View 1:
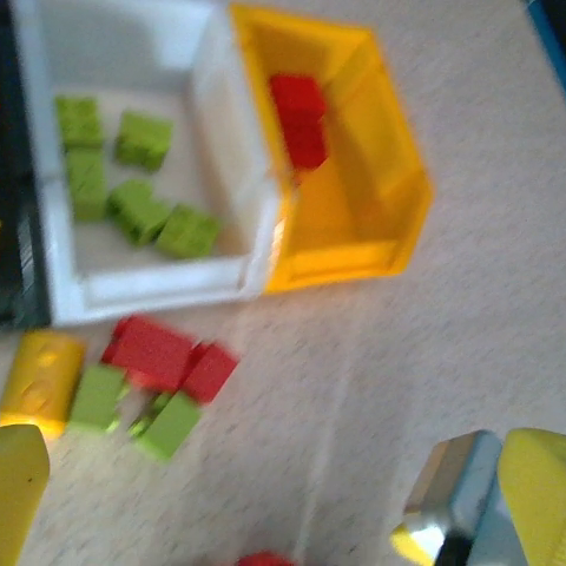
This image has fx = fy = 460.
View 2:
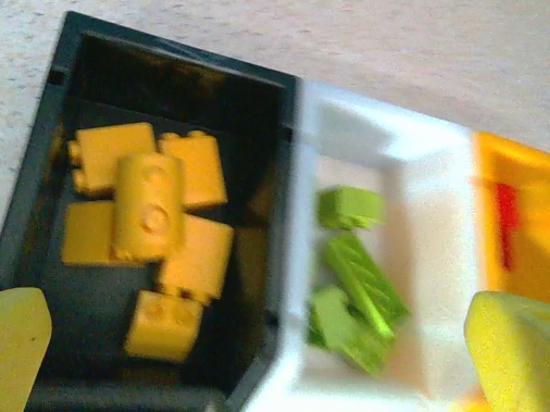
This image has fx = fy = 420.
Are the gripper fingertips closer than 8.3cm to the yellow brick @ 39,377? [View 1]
no
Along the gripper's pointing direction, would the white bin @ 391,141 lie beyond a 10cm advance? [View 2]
yes
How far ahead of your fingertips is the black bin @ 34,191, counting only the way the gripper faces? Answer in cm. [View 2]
approximately 7.3cm
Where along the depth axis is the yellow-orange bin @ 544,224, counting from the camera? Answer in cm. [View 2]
approximately 32.2cm
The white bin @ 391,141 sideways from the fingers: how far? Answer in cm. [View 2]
right: 8.7cm
